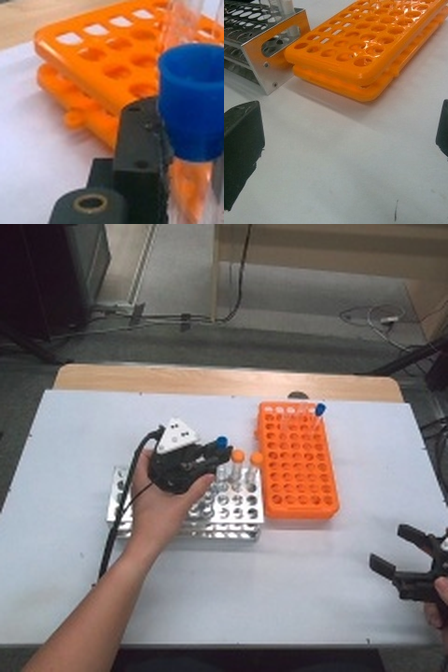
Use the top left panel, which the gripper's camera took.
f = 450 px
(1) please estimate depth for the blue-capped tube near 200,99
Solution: The depth is 9 cm.
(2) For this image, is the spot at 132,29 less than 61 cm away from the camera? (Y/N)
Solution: Y.
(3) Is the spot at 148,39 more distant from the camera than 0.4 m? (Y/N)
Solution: N.
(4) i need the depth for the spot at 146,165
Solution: Roughly 8 cm.
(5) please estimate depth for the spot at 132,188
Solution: I'd say 8 cm.
